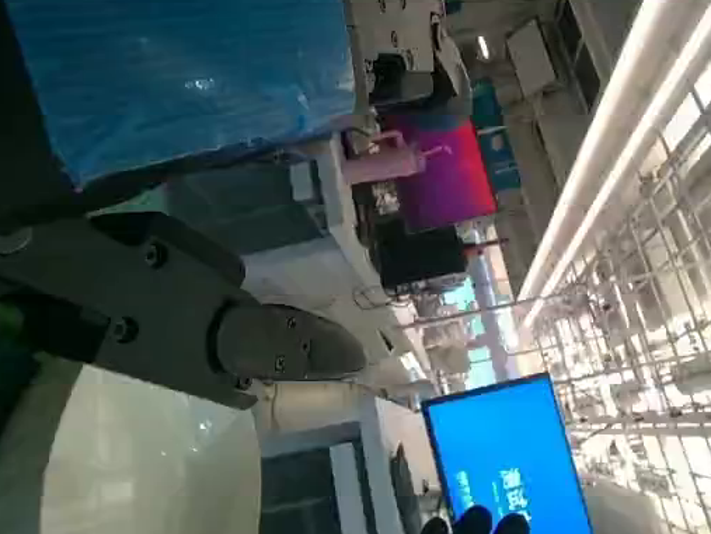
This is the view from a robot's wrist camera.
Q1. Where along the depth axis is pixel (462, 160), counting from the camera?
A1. 2.08 m.

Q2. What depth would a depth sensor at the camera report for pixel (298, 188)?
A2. 1.68 m.

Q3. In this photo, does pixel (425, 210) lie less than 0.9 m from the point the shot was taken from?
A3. No.

